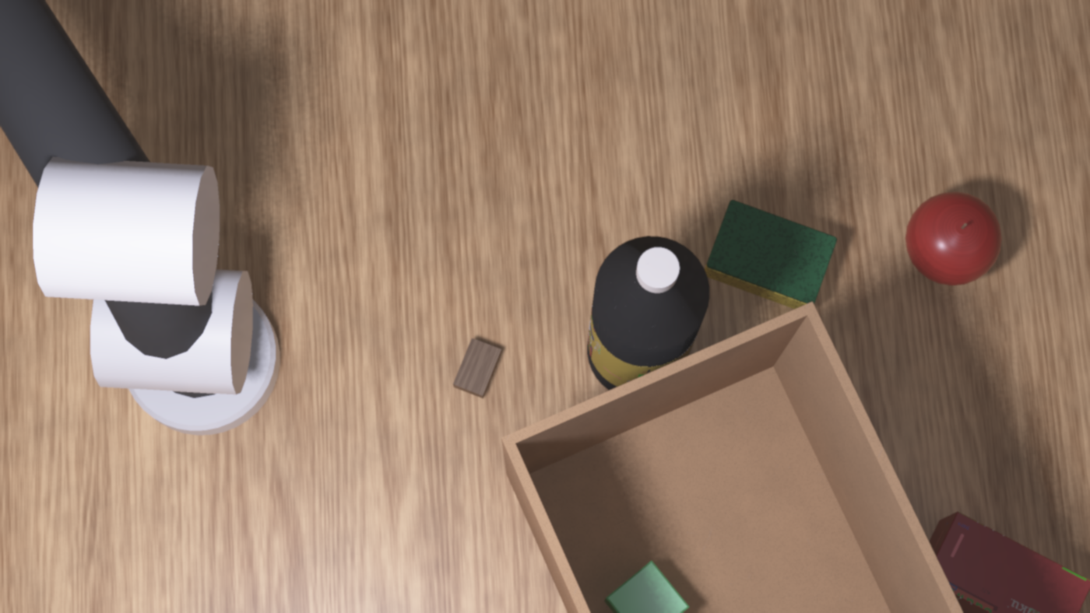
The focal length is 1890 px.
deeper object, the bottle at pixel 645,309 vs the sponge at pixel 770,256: sponge
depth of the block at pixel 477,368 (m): 1.64
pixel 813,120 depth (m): 1.71
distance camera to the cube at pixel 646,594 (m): 1.56
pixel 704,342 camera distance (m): 1.66
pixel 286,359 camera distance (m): 1.66
